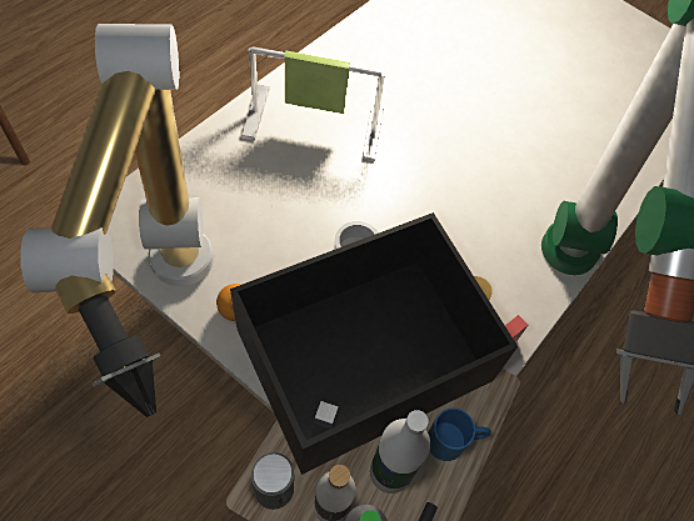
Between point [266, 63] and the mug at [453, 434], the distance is 1.87 m.
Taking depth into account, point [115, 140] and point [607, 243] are 0.93 m apart.
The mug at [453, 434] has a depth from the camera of 1.24 m.
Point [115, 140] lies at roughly 0.99 m from the camera.
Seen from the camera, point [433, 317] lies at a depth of 1.36 m.
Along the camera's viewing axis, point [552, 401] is 2.07 m out.
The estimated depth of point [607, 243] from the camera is 1.34 m.
